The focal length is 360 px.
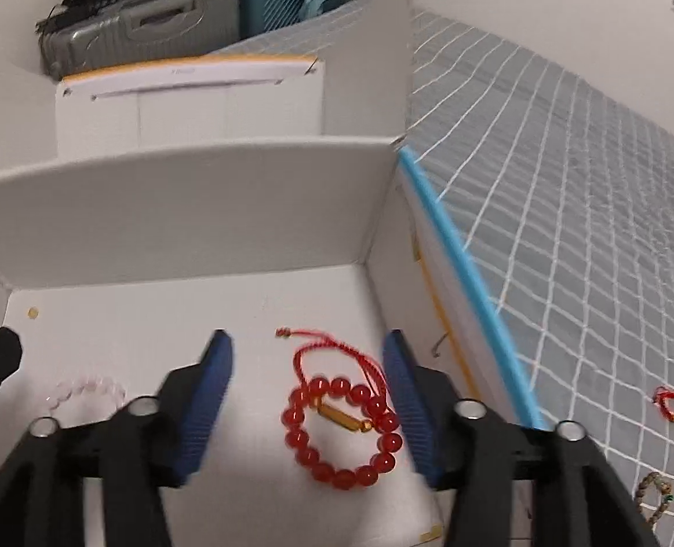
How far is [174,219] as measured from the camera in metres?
0.22

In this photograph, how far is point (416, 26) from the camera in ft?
2.63

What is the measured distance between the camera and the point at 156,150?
17.4cm

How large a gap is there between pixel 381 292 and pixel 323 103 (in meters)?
0.27

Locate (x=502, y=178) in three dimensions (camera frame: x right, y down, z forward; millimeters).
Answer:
(231, -127, 443)

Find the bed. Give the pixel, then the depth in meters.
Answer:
(592,233), 0.401 meters

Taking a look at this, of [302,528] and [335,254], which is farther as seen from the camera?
[335,254]

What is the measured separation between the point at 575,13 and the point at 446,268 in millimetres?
1071

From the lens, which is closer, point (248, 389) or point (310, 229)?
point (248, 389)

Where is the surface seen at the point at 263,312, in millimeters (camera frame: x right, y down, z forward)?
(-54, 29, 261)

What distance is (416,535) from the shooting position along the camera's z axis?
0.586ft

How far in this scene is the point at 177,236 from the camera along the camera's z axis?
0.752 feet

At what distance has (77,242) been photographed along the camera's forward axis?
20.7 cm

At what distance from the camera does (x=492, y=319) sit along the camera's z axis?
144 mm

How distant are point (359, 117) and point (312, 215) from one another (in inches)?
4.34

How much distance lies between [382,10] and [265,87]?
0.661 ft

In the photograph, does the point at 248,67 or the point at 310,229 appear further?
the point at 248,67

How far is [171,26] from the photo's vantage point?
550mm
